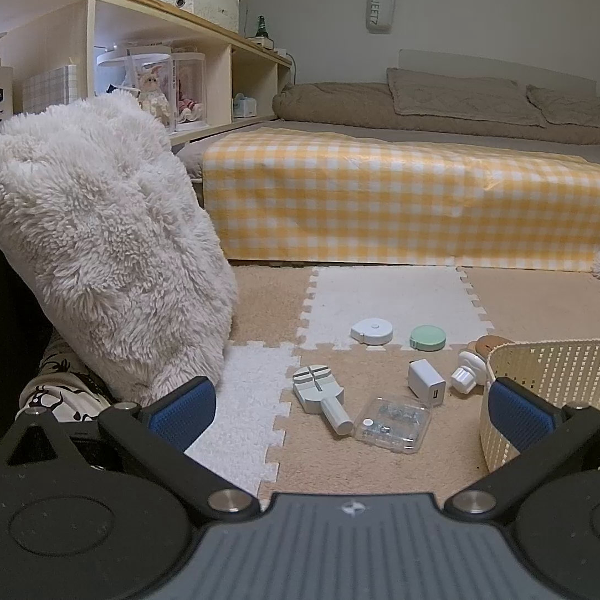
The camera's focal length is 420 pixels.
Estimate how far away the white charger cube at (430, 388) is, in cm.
48.6
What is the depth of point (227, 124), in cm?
107.7
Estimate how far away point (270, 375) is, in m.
0.506
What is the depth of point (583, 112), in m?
1.755
